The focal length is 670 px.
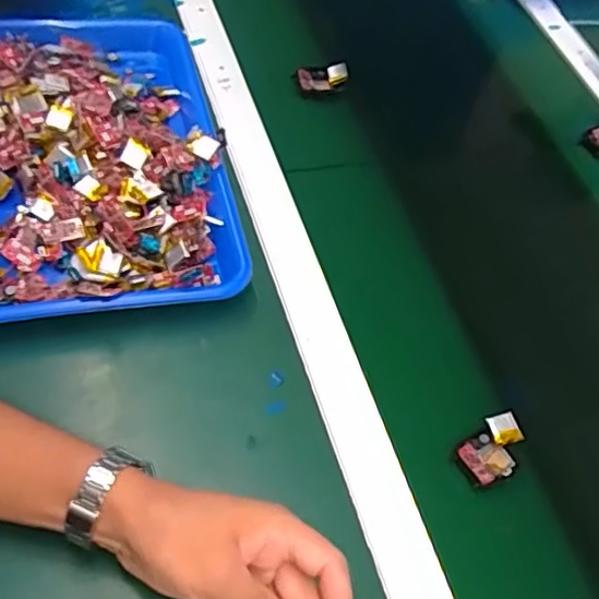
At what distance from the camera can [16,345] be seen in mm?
447

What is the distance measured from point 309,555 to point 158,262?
0.814ft

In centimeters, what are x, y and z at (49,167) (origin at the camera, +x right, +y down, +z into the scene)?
(-19.3, -10.1, 51.7)

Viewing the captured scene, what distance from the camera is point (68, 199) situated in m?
0.50

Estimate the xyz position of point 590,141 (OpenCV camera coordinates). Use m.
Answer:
(0.297, -0.160, 0.705)

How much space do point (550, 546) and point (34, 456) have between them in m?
0.34

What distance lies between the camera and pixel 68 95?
1.792 ft

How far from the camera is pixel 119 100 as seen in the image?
58.0cm

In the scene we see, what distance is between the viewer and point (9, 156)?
0.52m

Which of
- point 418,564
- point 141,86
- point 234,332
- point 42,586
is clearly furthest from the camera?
point 141,86

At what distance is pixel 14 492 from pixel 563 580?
0.35 m

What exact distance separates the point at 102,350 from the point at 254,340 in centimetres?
10.9

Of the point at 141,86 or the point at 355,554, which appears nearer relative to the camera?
the point at 355,554

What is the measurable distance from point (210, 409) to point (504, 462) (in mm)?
210

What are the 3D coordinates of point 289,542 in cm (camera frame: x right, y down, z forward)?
(-0.5, 12.7, 33.9)

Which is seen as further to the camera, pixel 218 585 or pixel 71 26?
pixel 71 26

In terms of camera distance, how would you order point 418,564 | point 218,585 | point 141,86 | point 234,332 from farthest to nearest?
point 141,86, point 234,332, point 418,564, point 218,585

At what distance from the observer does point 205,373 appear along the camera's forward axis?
472 mm

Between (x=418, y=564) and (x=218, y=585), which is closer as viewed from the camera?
(x=218, y=585)

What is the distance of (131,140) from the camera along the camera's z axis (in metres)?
0.52

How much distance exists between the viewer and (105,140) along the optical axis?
0.53m

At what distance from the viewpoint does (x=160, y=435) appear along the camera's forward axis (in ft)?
1.45

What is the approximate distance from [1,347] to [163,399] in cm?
11.4
